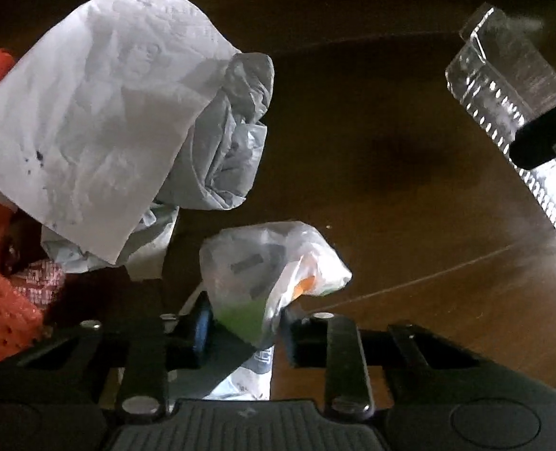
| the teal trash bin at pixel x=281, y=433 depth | Not visible |
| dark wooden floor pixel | x=393, y=164 |
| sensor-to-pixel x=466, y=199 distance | 174 millimeters |
